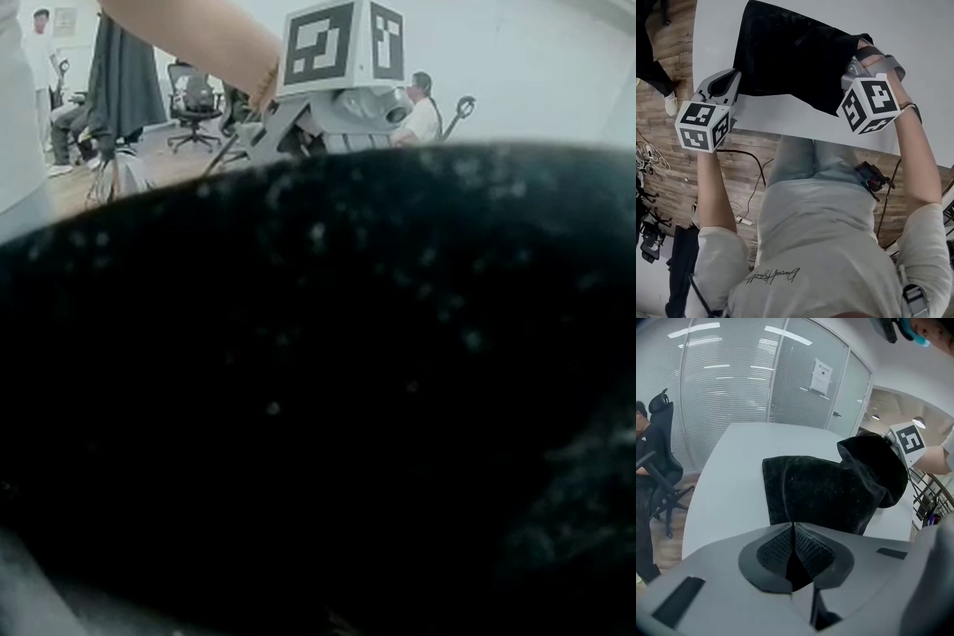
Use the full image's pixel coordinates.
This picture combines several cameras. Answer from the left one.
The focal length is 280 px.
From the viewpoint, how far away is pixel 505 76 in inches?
71.21

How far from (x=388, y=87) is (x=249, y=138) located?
0.437 feet

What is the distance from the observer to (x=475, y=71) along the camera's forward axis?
1.935m

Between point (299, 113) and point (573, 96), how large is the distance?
325.6 centimetres

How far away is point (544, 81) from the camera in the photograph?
5.332 feet

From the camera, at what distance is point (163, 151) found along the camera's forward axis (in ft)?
8.521

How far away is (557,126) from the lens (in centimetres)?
174.1

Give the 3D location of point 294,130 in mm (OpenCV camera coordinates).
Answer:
(-22, -138, 192)

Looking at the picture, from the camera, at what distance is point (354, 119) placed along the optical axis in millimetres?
182

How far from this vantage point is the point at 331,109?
0.167m

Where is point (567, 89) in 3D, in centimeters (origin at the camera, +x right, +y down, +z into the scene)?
(215.2, -215.3, 153.1)

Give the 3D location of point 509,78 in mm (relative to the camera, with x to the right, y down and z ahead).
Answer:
(1672, -2308, 1798)

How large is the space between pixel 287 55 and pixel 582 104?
3.254 m

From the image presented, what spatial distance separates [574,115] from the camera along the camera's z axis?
1598 millimetres

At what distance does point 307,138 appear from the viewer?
0.192 m
